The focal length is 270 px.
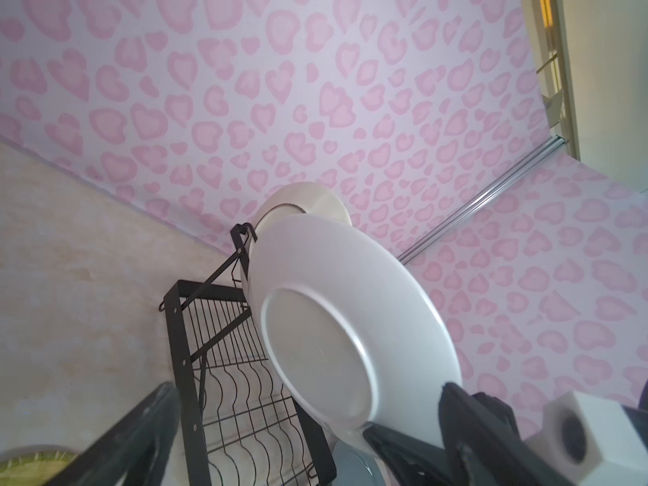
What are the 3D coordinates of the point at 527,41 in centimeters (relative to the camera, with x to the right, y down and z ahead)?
(51.4, -47.8, 72.6)

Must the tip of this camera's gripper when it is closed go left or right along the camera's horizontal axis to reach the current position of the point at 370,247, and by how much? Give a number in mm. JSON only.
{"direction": "right", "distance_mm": 34}

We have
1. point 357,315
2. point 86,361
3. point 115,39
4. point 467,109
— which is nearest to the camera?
point 357,315

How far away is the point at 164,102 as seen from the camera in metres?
0.556

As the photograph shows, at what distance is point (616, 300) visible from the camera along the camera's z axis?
708mm

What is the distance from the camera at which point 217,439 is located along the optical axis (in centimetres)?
47.0

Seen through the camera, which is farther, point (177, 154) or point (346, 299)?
point (177, 154)

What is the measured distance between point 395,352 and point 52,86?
28.72 inches

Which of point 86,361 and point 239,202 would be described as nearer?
point 86,361

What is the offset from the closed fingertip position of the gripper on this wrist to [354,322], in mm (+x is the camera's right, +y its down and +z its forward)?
(25, -5, 74)

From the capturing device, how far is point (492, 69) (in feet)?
2.440

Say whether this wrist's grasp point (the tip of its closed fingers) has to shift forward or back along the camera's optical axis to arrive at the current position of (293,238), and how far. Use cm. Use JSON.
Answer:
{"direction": "forward", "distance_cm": 10.0}

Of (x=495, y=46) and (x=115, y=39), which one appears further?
(x=495, y=46)

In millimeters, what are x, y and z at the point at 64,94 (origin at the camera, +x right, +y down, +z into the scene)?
(-507, -271, 496)

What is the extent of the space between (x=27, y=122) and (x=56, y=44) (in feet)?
0.539

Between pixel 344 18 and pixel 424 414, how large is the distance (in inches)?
26.54

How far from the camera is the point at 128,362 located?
431 mm

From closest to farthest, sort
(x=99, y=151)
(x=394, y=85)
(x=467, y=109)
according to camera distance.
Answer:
(x=99, y=151)
(x=394, y=85)
(x=467, y=109)

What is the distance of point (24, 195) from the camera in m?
0.455

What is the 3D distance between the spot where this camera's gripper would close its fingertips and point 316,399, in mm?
144

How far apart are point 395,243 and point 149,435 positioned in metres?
1.025

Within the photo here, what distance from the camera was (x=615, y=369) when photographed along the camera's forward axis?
665 millimetres

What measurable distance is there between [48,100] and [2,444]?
0.547 metres

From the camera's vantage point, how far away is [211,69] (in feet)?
1.806

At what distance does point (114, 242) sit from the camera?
1.769ft

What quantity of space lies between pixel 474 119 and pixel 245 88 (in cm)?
65.1

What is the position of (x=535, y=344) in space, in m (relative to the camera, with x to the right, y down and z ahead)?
(0.562, 0.252, 0.766)
